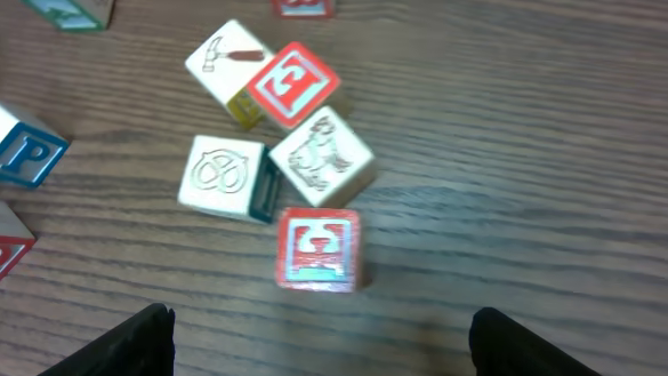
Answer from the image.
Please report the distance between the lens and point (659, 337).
14 centimetres

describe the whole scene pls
A wood-grain surface has small blocks spread over its left and middle parts, some with raised letters and others with pictures such as a hammer. A few sit close together near the middle, while others are cut off by the left and top edges. Two dark gripper tips poke in from the bottom, and the right side of the surface is mostly empty.

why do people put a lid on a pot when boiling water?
It keeps the heat in so the water boils faster.

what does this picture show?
Several toy blocks with letters and pictures on them are scattered on a wood-grain surface, with dark gripper tips at the bottom edge.

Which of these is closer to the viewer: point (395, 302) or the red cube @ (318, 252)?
The red cube @ (318, 252)

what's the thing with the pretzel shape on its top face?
a toy block

